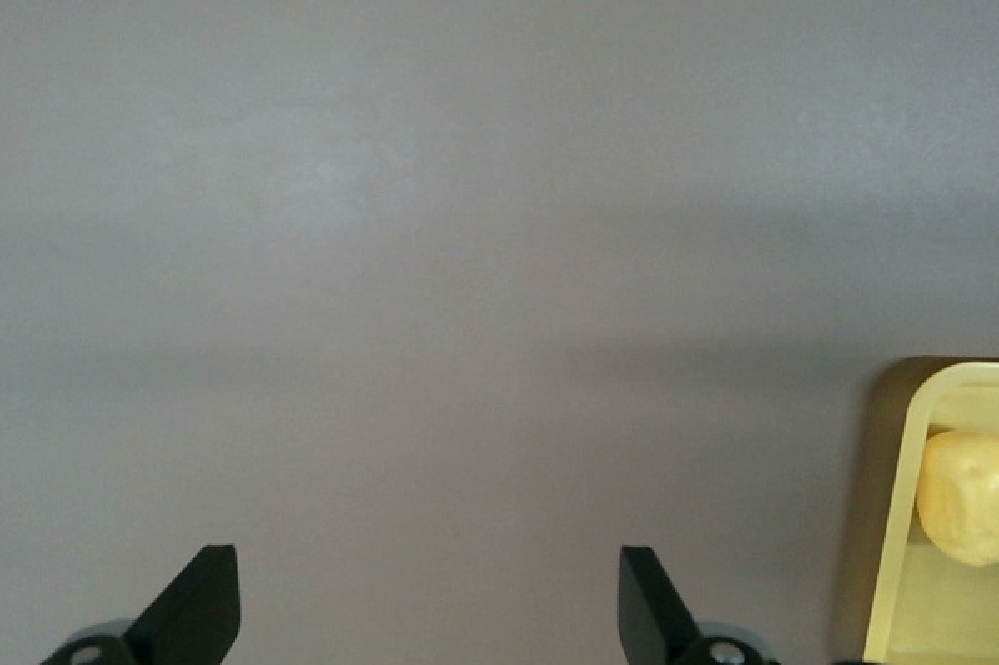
Q1. left shift needed to align gripper with the potato located at 961,497?
A1. No.

Q2. I'd like the distance from the camera to the potato located at 961,497. Report lengths in cm.
A2. 40.2 cm.

